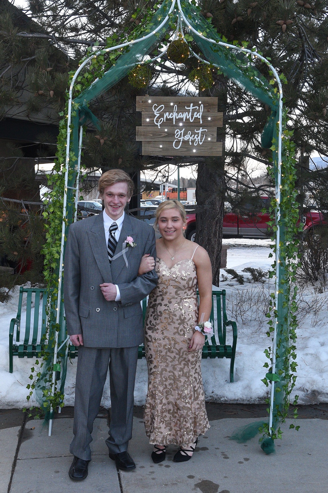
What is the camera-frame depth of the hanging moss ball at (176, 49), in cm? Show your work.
Edge pixels: (178, 39), (178, 63)
Physical size across the line of sight ~ 22.5 cm
Size in pixels = 63 - 39 = 24 px
Focal length ~ 460 px
Distance from the camera = focal length * physical size / size in pixels = 460 * 22.5 / 24 = 431.2 cm
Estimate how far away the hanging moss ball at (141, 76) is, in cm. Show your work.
Edge pixels: (128, 76), (152, 76)
Physical size across the line of sight ~ 21.9 cm
Size in pixels = 152 - 128 = 24 px
Distance from the camera = focal length * physical size / size in pixels = 460 * 21.9 / 24 = 419.8 cm
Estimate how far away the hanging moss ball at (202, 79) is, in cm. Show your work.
Edge pixels: (193, 69), (210, 87)
Physical size across the line of sight ~ 23.3 cm
Size in pixels = sqrt((210 - 193)**2 + (87 - 69)**2) = 25 px
Distance from the camera = focal length * physical size / size in pixels = 460 * 23.3 / 25 = 428.7 cm
